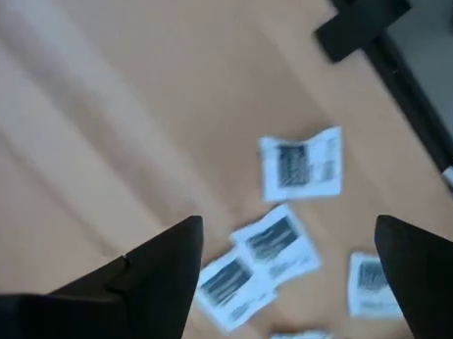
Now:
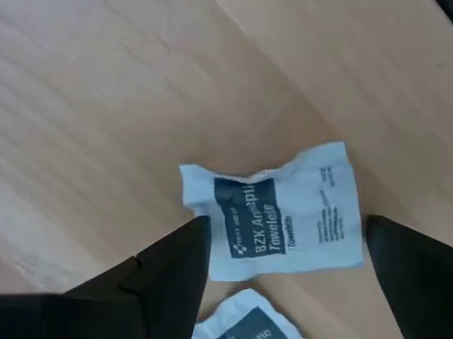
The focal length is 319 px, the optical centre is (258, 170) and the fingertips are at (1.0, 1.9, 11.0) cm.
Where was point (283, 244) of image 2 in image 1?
[305, 179]
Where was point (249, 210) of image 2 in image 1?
[292, 161]
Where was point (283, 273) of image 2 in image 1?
[303, 197]
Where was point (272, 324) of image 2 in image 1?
[292, 226]
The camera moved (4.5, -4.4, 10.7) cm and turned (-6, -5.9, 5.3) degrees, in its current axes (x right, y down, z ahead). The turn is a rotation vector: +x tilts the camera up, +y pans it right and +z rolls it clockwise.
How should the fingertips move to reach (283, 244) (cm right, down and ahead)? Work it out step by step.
In image 1: (305, 179)
Lens distortion: small
With the camera's turn undone = (305, 179) rotated by (6, 5.9, -5.3) degrees = (338, 139)
Disparity in y = 139 - 244 = -105 px
Pixels from centre = 139 - 170 = -31 px
Depth = (focal length * move down - pixels from centre * move ahead) / disparity = (319 * (-4.4) - (-31) * 10.7) / (-105) = (-1403.6 - (-331.7)) / (-105) = -1071.9 / (-105) = 10.2 cm
Right of the camera = (x - centre x) * depth / focal length = (283 - 258) * 10.2 / 319 = 0.8 cm
Down from the camera = (y - centre y) * depth / focal length = (244 - 170) * 10.2 / 319 = 2.4 cm
Offset = (right, down, depth) - fingertips = (0.8, 2.4, 10.2) - (1.0, 1.9, 11.0) = (-0.2, 0.5, -0.8) cm
Would closing now pinch that exact spot? yes
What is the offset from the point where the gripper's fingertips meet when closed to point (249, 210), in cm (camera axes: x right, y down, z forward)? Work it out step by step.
In image 1: (292, 161)
Lens distortion: small
With the camera's turn undone = (292, 161) rotated by (6, 5.9, -5.3) degrees = (324, 122)
Disparity in y = 122 - 210 = -88 px
Pixels from centre = 122 - 170 = -48 px
Depth = (focal length * move down - pixels from centre * move ahead) / disparity = (319 * (-4.4) - (-48) * 10.7) / (-88) = (-1403.6 - (-513.6)) / (-88) = -890 / (-88) = 10.1 cm
Right of the camera = (x - centre x) * depth / focal length = (249 - 258) * 10.1 / 319 = -0.3 cm
Down from the camera = (y - centre y) * depth / focal length = (210 - 170) * 10.1 / 319 = 1.3 cm
Offset = (right, down, depth) - fingertips = (-0.3, 1.3, 10.1) - (1.0, 1.9, 11.0) = (-1.3, -0.6, -0.9) cm
Would closing now pinch that exact spot? yes
